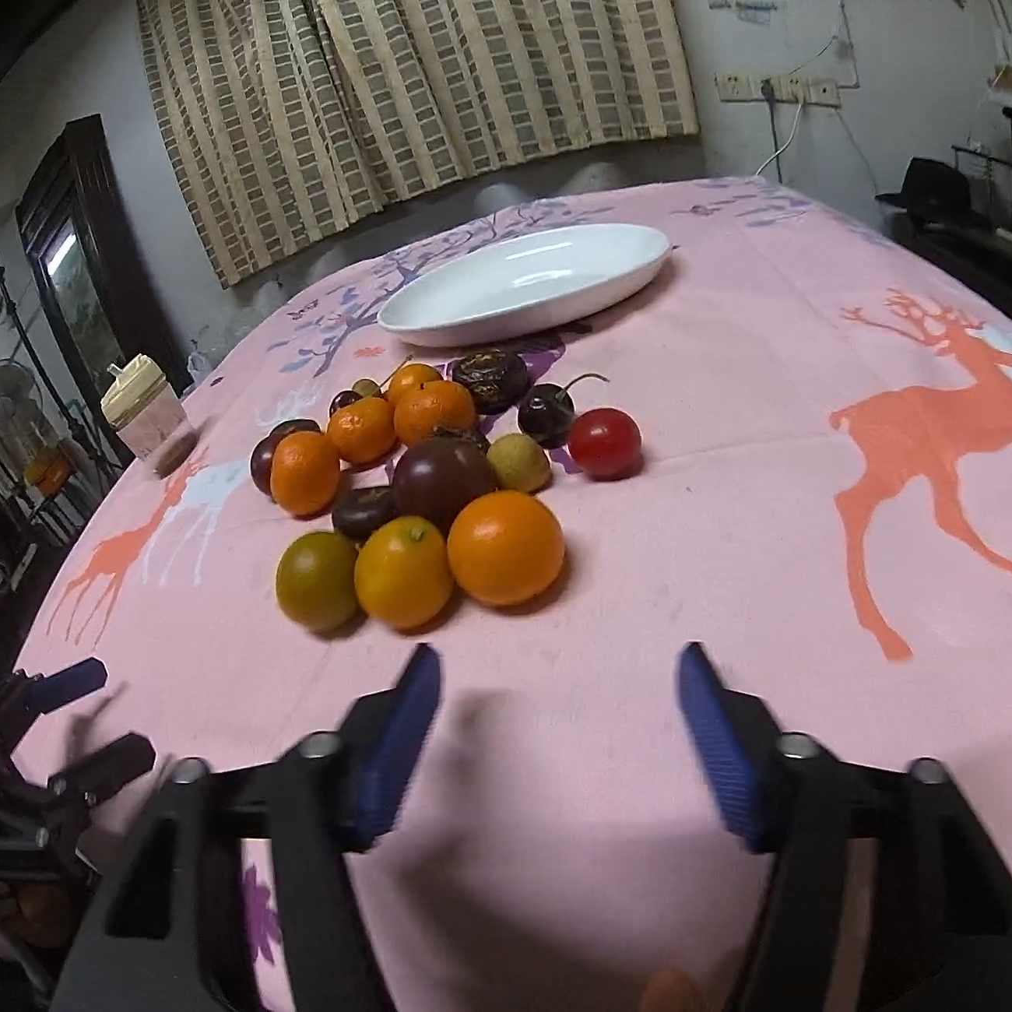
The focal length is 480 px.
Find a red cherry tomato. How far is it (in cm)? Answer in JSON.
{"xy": [603, 440], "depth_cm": 18.5}
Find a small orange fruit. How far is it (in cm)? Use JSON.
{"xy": [504, 546], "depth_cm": 14.7}
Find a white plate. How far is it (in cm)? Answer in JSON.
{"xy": [542, 279], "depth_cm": 40.8}
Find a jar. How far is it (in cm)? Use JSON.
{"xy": [153, 440], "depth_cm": 35.4}
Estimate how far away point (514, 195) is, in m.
1.023
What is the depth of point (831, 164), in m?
0.836
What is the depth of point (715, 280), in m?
0.319
